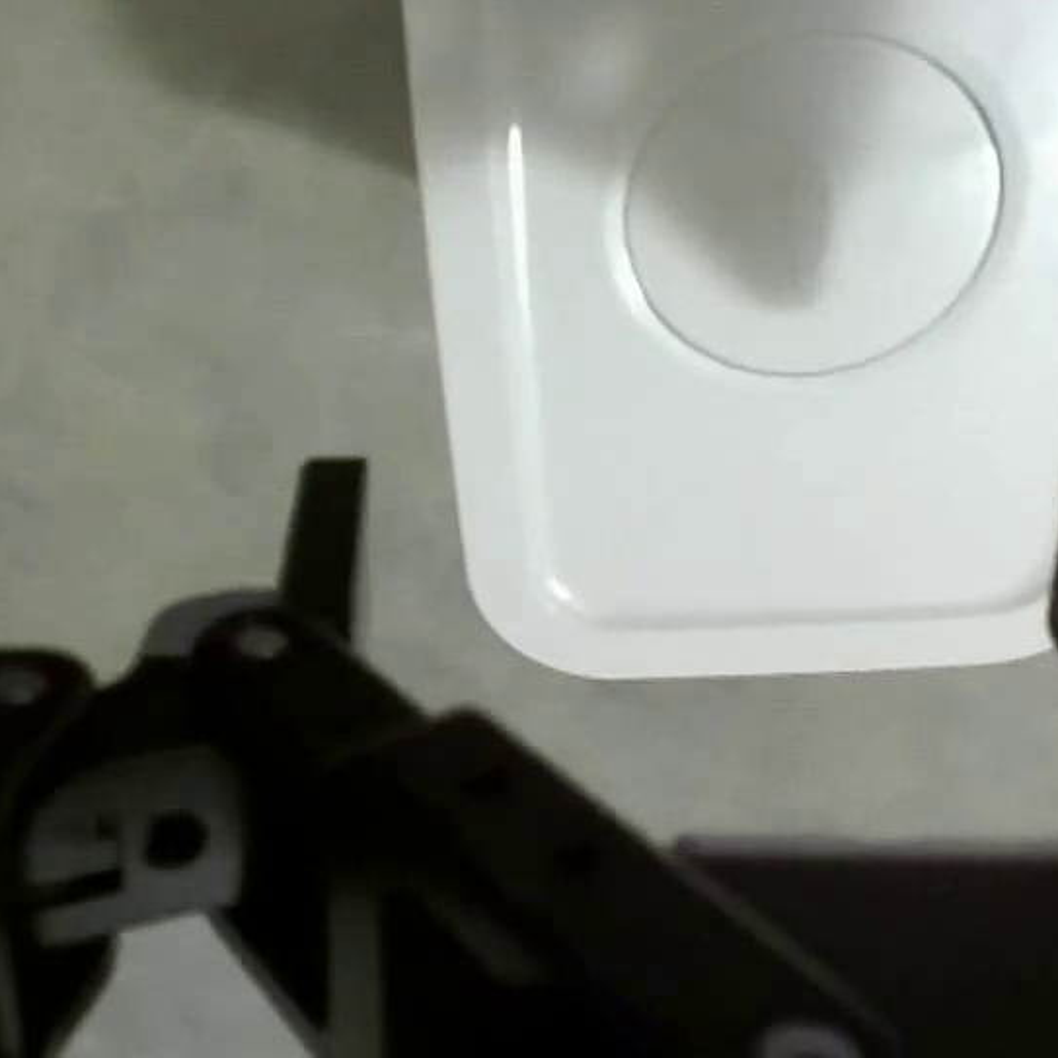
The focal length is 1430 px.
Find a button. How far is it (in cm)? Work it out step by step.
Pixel: (850, 221)
Edges: (625, 218), (998, 193)
Size in pixels = sqrt((998 - 625)^2 + (218 - 193)^2) = 374 px
Physical size ≈ 5.1 cm
Distance = focal length * physical size / size in pixels = 1430 * 5.1 / 374 = 19.5 cm
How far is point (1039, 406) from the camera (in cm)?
21.1
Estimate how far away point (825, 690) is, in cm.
45.1
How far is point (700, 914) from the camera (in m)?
0.078
